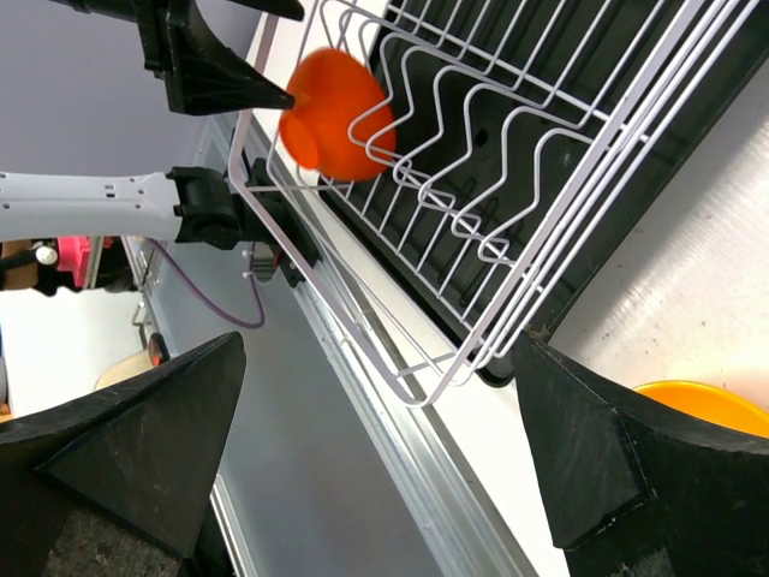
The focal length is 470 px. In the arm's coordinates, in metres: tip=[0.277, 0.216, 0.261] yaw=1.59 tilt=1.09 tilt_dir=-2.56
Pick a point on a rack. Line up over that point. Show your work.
Rack: at (613, 125)
Where the gripper would land: (650, 306)
Error right in the picture ≈ 0.032 m (as if seen from straight overhead; perspective puts the point's pixel left of the landing spot)
Error up in the picture ≈ 0.083 m
Picture right, in the arm's axes = (cos(yaw), sin(yaw)) = (cos(1.59), sin(1.59)) = (-0.019, 1.000)
Picture up, in the arm's axes = (-sin(yaw), cos(yaw)) = (-1.000, -0.019)
Move = error right × picture right + error up × picture up = 0.032 × (-0.019, 1.000) + 0.083 × (-1.000, -0.019) = (-0.084, 0.030) m
New position = tip + move = (0.277, 0.216) + (-0.084, 0.030) = (0.193, 0.246) m
Length of the move = √((-0.084)² + 0.030²) = 0.089 m
Lined up before the move (within 0.02 m)? 0.089 ≥ 0.02, so no
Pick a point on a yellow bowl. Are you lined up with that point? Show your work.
Yellow bowl: at (716, 405)
Where the gripper would land: (650, 306)
Error right in the picture ≈ 0.047 m
Error up in the picture ≈ -0.053 m
Picture right, in the arm's axes = (cos(yaw), sin(yaw)) = (cos(1.59), sin(1.59)) = (-0.019, 1.000)
Picture up, in the arm's axes = (-sin(yaw), cos(yaw)) = (-1.000, -0.019)
Move = error right × picture right + error up × picture up = 0.047 × (-0.019, 1.000) + (-0.053) × (-1.000, -0.019) = (0.052, 0.048) m
New position = tip + move = (0.277, 0.216) + (0.052, 0.048) = (0.329, 0.264) m
Length of the move = √(0.052² + 0.048²) = 0.071 m
Lined up (within 0.02 m)? 0.071 ≥ 0.02, so no
